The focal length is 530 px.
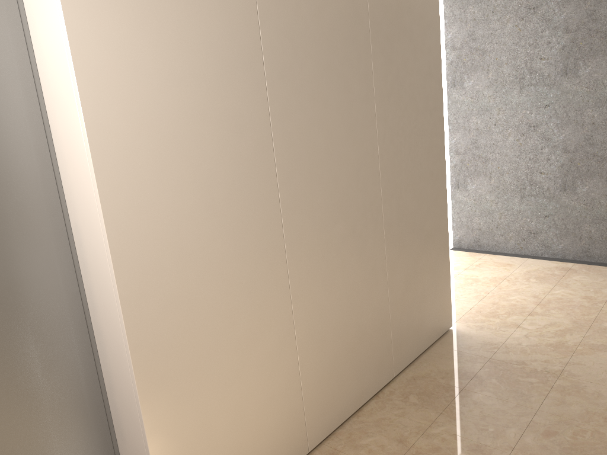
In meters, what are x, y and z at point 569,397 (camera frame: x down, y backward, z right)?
(0.90, -2.76, 1.40)

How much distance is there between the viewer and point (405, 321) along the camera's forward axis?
10.4 feet

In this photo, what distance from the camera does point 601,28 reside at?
13.8 ft

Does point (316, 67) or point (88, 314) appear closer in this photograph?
point (88, 314)

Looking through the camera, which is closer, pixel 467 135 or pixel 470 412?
pixel 470 412

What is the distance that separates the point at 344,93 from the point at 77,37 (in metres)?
1.32

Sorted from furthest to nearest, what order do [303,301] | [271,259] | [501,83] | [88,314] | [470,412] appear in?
[501,83]
[470,412]
[303,301]
[271,259]
[88,314]

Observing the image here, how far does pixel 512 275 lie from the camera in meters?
4.56

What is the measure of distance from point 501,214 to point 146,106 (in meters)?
4.20

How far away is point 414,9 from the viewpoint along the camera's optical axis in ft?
9.79

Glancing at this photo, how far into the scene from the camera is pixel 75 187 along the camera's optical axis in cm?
170

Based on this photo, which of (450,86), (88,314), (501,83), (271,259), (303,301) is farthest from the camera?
(450,86)

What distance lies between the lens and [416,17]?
3.01 meters

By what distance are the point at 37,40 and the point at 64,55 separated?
16 centimetres

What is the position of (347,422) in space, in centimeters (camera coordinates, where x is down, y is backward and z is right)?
(102, -275, 23)

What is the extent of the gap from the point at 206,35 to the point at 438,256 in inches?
85.8

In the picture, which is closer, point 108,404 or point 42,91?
point 42,91

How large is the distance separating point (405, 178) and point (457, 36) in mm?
2610

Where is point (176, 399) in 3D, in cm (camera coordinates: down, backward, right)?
(62, -190, -46)

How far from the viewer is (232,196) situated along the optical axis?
80.1 inches

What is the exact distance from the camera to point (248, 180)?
6.87ft

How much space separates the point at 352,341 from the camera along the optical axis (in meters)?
2.75

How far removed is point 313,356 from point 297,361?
116mm
